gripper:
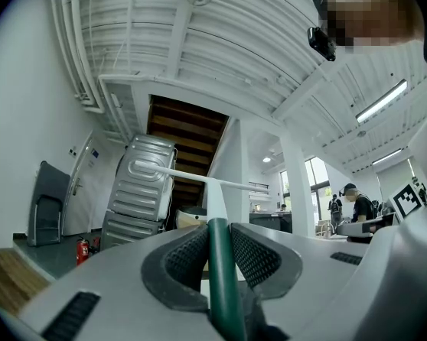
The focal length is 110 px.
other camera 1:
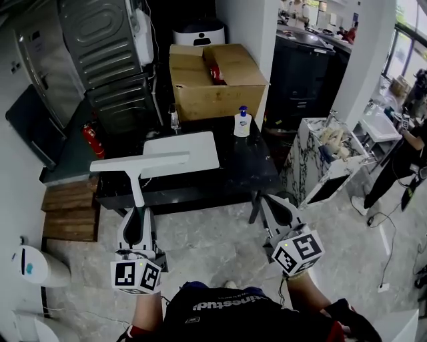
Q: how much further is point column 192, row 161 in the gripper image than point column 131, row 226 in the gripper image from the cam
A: 1.35 m
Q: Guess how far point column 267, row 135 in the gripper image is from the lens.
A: 2.91 m
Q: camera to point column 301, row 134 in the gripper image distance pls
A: 2.09 m
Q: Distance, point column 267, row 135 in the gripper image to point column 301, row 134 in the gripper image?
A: 0.96 m
